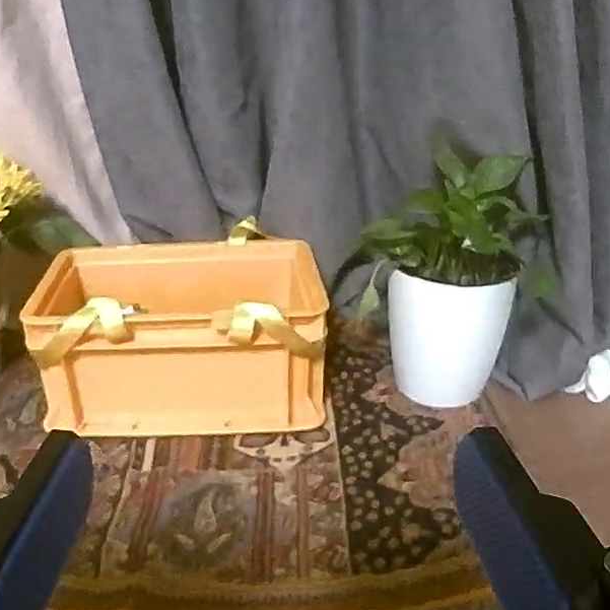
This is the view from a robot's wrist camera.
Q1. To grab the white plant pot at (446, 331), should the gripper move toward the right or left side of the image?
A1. right

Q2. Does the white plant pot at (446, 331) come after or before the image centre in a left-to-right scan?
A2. after

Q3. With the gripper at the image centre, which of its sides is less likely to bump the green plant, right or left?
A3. left

